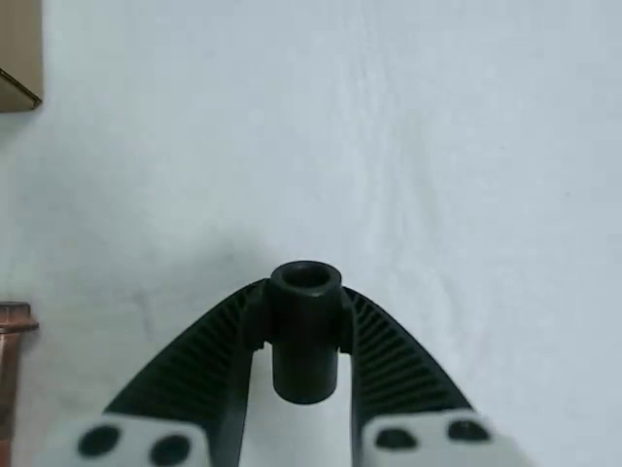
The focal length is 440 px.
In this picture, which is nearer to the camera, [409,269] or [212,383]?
[212,383]

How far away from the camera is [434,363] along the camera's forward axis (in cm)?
9.7

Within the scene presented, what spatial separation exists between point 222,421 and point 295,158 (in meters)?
0.11

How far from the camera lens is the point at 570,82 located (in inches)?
6.72

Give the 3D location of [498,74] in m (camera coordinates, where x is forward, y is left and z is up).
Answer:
(0.171, -0.070, 0.062)

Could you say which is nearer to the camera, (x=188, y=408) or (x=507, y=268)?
(x=188, y=408)

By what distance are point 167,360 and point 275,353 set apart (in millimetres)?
41

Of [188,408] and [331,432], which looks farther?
[331,432]

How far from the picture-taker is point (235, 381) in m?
0.09

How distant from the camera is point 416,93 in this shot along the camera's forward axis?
171 millimetres

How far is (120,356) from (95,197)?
0.196 feet

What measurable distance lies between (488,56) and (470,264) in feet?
0.27

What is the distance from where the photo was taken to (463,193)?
164 millimetres

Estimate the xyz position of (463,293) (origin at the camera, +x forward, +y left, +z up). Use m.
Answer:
(0.159, -0.052, -0.022)

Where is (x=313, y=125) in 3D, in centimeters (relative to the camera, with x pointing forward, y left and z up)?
(16.9, 0.2, 4.2)

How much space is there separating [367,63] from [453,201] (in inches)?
2.51

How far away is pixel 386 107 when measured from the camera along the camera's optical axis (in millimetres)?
170

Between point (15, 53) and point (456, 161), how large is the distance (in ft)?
0.54

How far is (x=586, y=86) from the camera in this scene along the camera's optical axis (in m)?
0.17

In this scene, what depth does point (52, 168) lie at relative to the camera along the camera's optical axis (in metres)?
0.17

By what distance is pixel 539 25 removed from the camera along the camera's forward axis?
17.5cm
